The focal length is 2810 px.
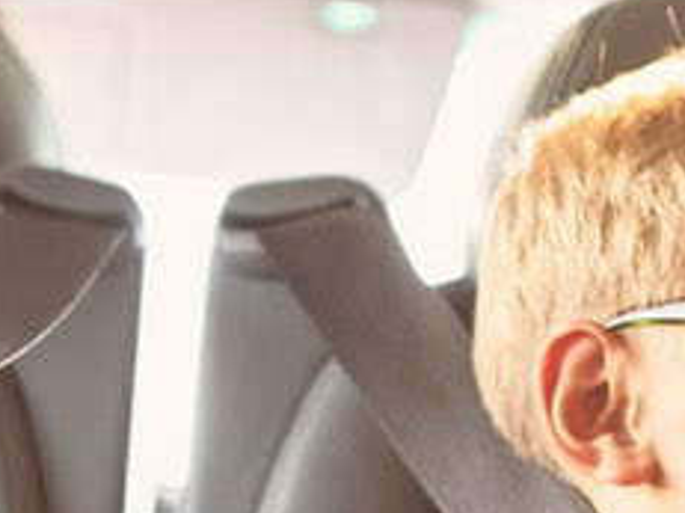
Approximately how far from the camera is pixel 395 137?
2.19 m

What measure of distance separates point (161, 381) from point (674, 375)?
719mm

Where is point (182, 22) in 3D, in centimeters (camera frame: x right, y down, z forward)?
(-12, -17, 213)

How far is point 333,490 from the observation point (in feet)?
4.43

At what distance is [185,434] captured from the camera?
1.52m

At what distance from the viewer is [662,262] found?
3.00ft

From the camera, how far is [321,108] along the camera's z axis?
2140 millimetres

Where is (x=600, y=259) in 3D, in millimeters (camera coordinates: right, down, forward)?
(88, 1, 952)

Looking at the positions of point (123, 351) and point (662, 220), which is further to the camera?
point (123, 351)

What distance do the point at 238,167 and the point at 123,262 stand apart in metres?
0.81

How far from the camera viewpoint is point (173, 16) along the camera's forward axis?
2.13 metres

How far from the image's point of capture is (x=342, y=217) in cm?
102

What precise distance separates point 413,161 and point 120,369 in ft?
2.30

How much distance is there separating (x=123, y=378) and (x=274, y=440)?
0.64 ft

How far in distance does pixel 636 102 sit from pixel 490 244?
9 cm

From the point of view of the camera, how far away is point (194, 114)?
2.05m

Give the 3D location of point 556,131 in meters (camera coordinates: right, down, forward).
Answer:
(0.09, -0.05, 1.12)

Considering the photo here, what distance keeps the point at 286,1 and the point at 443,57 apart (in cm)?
13

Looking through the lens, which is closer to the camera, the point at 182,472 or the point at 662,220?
the point at 662,220

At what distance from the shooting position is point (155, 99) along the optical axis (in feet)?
6.82
